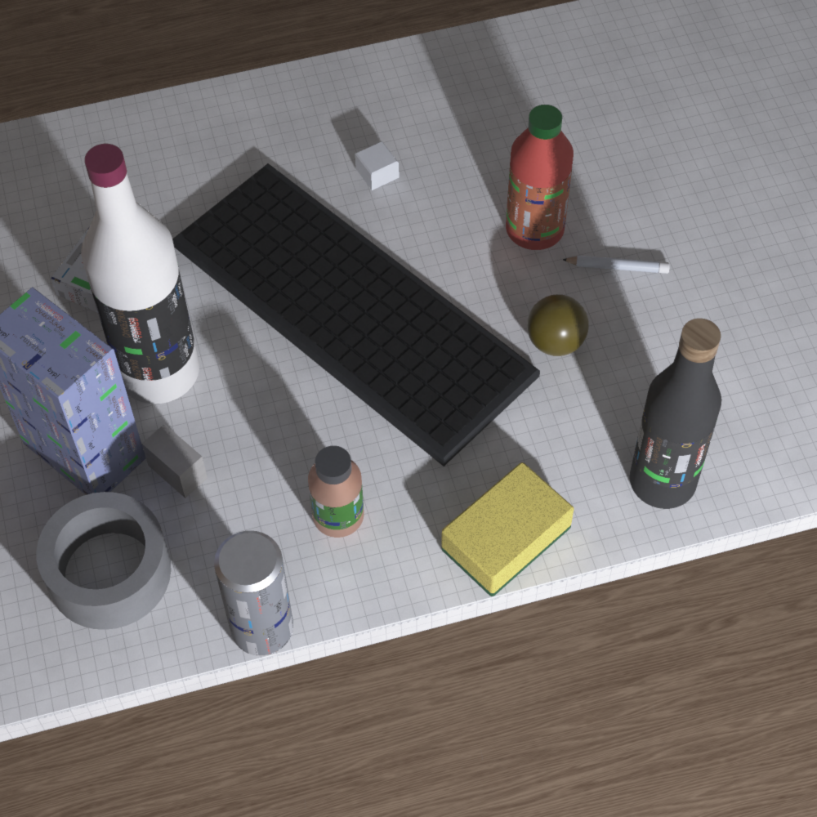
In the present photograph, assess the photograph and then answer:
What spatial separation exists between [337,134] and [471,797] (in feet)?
3.209

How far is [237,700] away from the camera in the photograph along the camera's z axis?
227.0 cm

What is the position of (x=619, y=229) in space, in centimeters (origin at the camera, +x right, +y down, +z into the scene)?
(20.6, -17.5, 159.3)

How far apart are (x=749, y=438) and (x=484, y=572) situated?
0.287m

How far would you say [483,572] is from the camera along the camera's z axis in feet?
4.486

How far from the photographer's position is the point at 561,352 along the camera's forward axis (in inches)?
58.61

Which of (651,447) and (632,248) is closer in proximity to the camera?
(651,447)

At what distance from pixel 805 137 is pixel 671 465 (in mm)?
465

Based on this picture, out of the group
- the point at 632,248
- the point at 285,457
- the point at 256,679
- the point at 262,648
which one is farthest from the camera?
the point at 256,679

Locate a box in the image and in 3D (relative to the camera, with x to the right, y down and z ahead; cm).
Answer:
(67, 395), at (-27.0, -1.1, 129.5)

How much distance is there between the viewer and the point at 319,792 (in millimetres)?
2202

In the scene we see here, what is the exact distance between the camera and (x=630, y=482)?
1.447 meters

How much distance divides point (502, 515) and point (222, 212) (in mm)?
431

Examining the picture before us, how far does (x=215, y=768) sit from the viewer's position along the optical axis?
2220 millimetres

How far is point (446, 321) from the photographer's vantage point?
4.981ft

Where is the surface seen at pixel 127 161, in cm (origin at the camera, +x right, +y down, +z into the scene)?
(-28.3, -24.8, 164.2)

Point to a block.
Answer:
(175, 461)

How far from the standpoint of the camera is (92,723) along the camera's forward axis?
225.4 cm

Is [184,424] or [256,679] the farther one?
[256,679]
